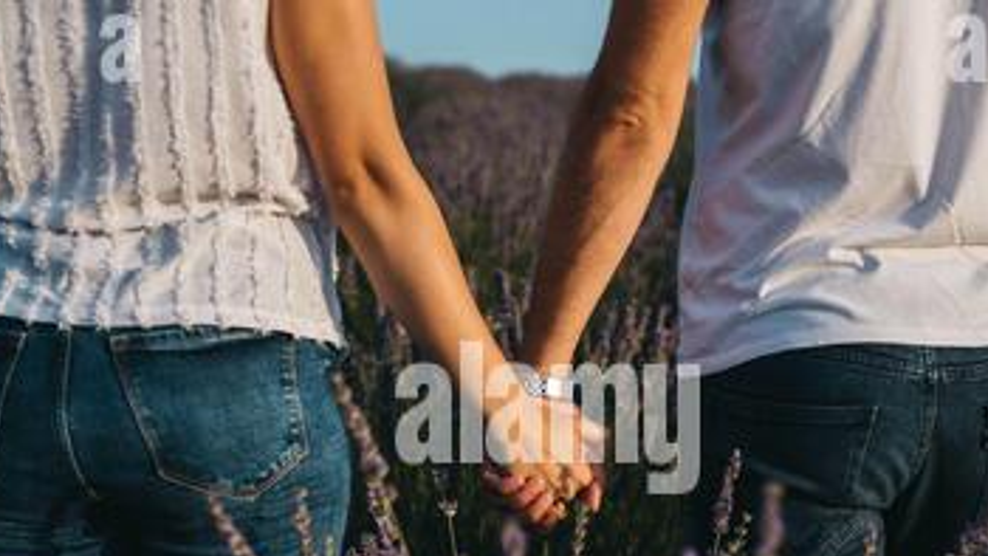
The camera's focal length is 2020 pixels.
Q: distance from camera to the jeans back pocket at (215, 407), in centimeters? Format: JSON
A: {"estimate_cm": 161.4}
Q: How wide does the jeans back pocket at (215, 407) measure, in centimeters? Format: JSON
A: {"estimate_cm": 13.7}
